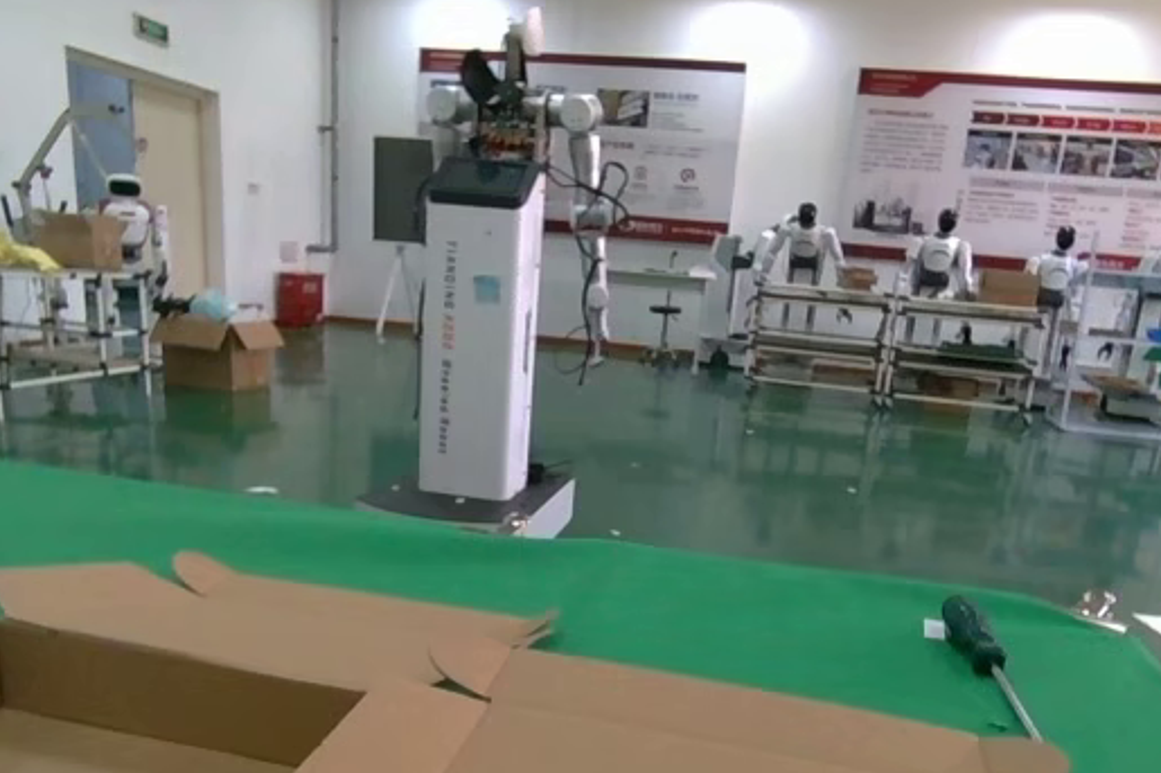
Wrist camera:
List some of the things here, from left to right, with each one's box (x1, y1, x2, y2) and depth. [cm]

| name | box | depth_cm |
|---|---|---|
| brown cardboard box | [34, 212, 124, 270] | 461.1 |
| white humanoid robot | [97, 174, 169, 327] | 501.7 |
| green exit sign | [133, 14, 169, 47] | 542.6 |
| brown cardboard box | [153, 316, 284, 390] | 520.3 |
| red box | [275, 273, 325, 327] | 666.9 |
| white humanoid robot | [363, 11, 622, 536] | 258.5 |
| wall poster board | [417, 50, 746, 243] | 636.4 |
| white humanoid robot | [755, 203, 845, 331] | 617.8 |
| brown cardboard box | [839, 266, 877, 291] | 619.9 |
| white humanoid robot | [899, 210, 976, 343] | 604.4 |
| brown cardboard box | [978, 270, 1039, 309] | 600.5 |

